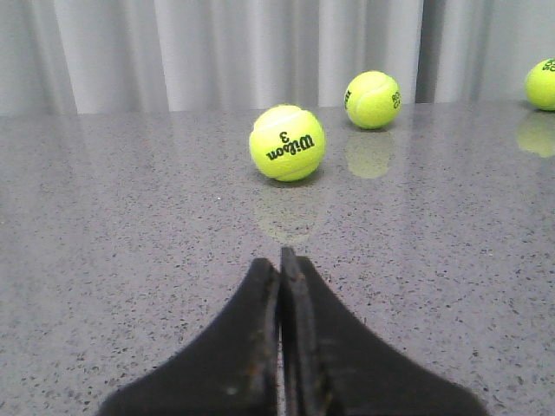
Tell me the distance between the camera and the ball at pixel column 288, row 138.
Roughly 352 millimetres
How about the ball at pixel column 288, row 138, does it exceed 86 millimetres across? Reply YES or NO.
NO
